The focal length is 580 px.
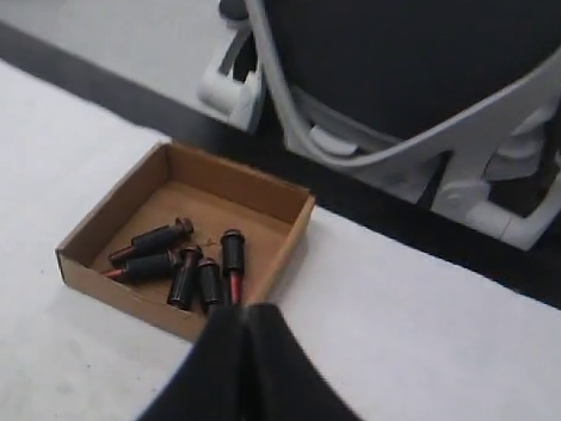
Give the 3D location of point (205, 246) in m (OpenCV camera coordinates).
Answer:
(-0.066, 0.032, 0.514)

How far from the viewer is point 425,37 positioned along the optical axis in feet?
2.211

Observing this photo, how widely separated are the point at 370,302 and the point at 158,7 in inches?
83.08

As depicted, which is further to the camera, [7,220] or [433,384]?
[7,220]

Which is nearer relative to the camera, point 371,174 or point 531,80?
point 531,80

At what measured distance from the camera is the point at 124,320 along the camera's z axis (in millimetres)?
452

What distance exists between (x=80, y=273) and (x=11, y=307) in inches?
2.60

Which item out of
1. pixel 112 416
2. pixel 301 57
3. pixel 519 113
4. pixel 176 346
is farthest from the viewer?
pixel 301 57

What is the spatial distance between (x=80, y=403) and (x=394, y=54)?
523mm

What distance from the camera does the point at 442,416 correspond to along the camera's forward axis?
16.69 inches

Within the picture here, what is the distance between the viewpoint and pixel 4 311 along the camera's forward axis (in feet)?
1.466

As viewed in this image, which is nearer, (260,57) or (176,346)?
(176,346)

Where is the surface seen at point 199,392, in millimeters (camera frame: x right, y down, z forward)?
(-11, 26, 83)

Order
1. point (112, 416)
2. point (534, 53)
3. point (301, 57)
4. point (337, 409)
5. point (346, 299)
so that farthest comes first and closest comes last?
point (301, 57), point (534, 53), point (346, 299), point (112, 416), point (337, 409)

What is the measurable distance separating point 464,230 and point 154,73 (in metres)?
1.608

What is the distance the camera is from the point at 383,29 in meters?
0.694

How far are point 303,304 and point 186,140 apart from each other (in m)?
0.241

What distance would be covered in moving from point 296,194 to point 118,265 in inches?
6.39

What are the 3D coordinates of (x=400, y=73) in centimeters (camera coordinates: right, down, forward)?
(14.7, -16.9, 72.5)

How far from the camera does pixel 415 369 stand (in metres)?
0.449

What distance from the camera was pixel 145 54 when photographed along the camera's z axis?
205.3cm

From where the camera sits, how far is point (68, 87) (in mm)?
673

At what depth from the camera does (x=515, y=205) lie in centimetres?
94.7
